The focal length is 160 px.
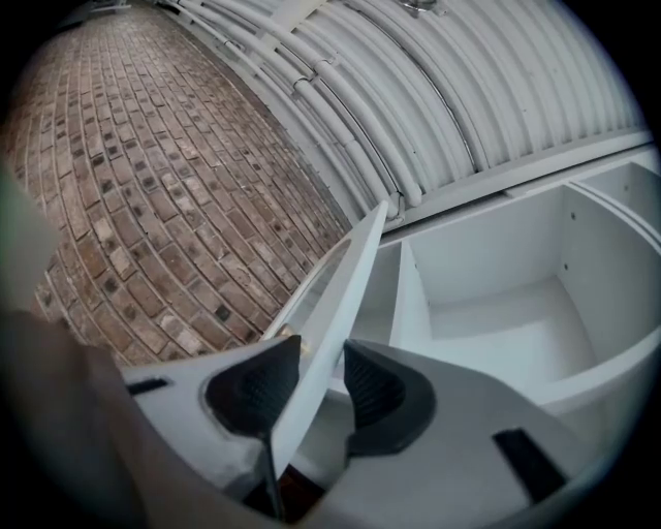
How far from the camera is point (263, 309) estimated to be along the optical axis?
470mm

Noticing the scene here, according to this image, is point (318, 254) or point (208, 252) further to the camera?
point (318, 254)

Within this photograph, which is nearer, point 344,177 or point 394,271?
point 394,271

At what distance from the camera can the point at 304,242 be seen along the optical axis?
675 millimetres

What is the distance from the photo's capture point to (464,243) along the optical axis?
27.6 centimetres

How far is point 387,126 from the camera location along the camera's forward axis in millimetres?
840

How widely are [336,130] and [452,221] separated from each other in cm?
77.4

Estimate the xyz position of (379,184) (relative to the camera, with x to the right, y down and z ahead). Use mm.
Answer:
(293, -437, 788)

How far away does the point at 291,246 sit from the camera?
619mm

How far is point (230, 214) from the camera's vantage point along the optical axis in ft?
1.502

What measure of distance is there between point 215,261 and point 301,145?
35.53 inches

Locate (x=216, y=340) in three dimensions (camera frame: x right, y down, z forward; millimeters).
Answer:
(-294, 206, 343)

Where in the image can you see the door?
(340, 278)

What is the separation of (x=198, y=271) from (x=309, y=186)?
683mm

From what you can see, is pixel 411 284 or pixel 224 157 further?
pixel 224 157

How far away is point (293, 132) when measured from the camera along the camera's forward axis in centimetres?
82.3

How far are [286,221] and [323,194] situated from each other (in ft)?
1.252

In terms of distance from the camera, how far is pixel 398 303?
0.681 feet
